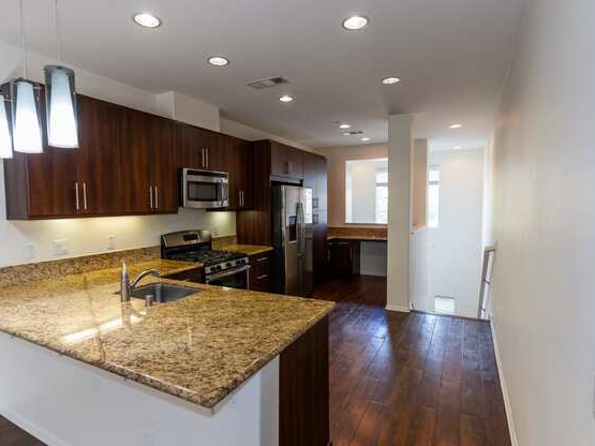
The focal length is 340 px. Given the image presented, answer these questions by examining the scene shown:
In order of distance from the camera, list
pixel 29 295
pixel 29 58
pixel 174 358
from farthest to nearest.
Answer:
pixel 29 58 > pixel 29 295 > pixel 174 358

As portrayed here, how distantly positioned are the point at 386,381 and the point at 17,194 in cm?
310

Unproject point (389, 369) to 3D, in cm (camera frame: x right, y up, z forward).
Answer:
(81, -130, 300)

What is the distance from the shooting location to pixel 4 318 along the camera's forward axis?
160 cm

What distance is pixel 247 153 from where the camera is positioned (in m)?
4.48

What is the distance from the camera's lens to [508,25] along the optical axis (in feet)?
7.43

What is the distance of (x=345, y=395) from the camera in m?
2.60

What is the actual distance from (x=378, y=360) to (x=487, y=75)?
2.80 m

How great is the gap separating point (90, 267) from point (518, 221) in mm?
3282

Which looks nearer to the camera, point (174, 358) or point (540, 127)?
point (174, 358)

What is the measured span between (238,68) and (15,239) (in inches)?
85.6

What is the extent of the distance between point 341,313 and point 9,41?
13.9 ft

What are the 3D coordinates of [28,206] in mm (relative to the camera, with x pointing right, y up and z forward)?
(-1802, 111, 2187)

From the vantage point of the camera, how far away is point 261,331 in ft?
4.79

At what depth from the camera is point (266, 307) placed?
1811mm

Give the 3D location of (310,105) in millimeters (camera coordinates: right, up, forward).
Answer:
(149, 1391, 3992)

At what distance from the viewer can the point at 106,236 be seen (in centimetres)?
300

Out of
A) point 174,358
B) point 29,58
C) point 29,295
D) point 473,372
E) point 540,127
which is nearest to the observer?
point 174,358

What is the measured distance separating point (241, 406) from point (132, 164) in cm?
232

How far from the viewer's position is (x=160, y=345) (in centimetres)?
131

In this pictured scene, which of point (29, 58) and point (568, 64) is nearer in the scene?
point (568, 64)

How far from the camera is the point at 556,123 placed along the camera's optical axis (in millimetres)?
1353

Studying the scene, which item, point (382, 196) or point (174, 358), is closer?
point (174, 358)
